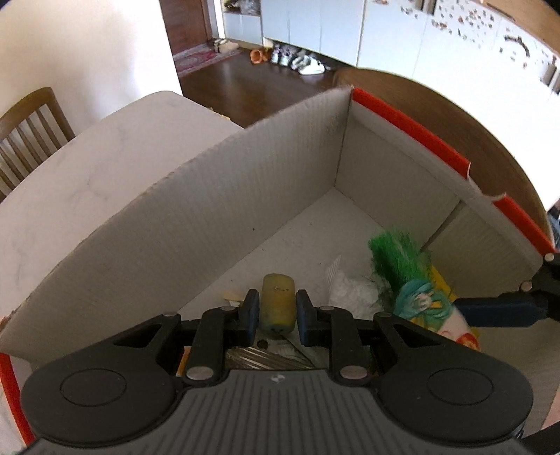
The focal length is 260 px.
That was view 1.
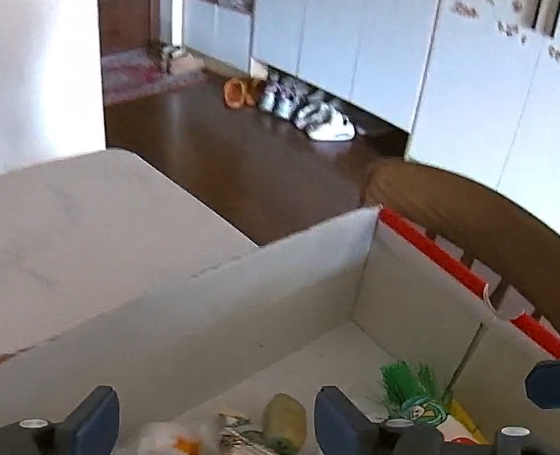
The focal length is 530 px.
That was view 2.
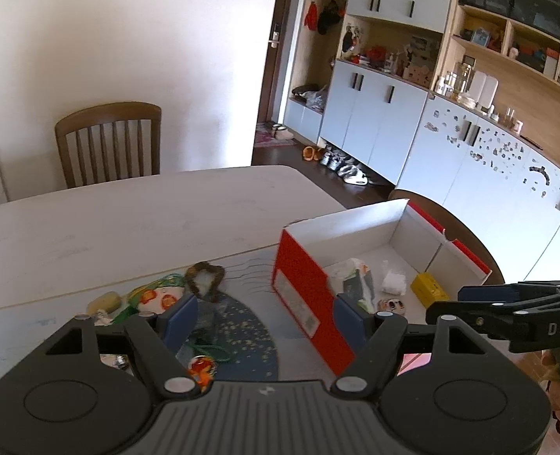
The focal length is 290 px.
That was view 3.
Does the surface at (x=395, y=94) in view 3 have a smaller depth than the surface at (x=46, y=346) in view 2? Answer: nope
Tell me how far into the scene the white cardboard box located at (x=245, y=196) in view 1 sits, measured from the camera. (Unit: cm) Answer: 15.2 cm
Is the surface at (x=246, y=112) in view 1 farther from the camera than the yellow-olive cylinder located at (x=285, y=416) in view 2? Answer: yep
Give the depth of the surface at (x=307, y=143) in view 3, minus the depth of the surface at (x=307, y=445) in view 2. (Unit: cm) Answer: 258.5 cm
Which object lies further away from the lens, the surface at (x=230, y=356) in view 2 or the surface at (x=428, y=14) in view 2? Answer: the surface at (x=428, y=14) in view 2
